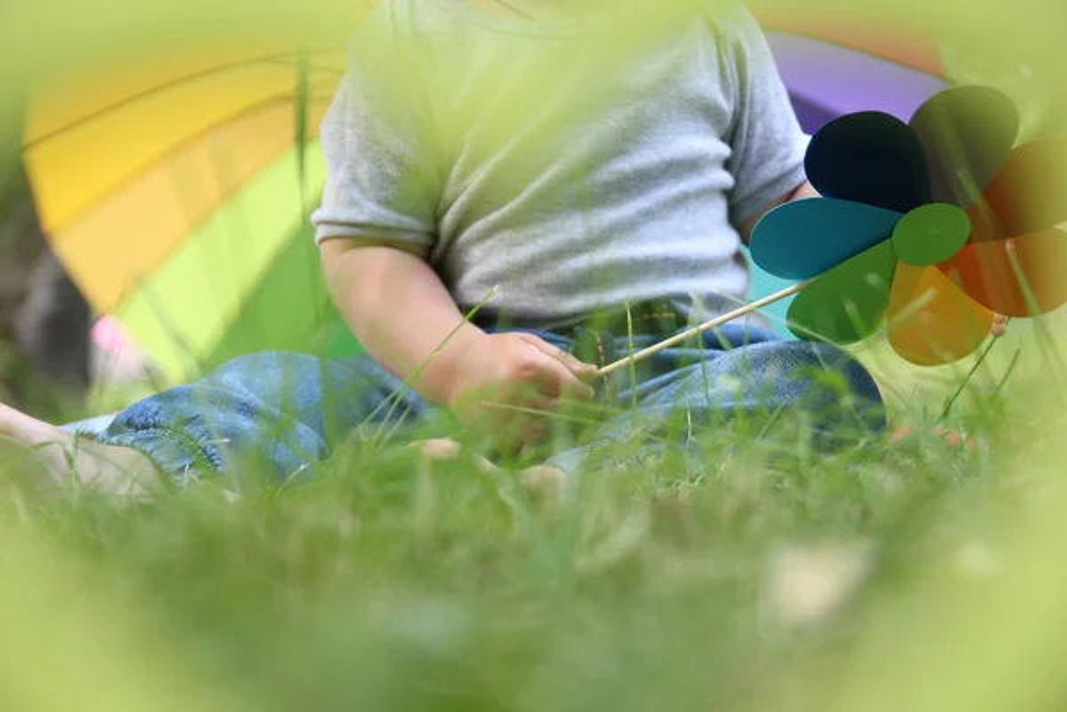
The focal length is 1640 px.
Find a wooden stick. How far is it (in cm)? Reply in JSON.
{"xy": [703, 328], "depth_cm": 92.5}
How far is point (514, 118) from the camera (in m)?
1.063
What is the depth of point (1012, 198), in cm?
87.3
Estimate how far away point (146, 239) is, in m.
1.204
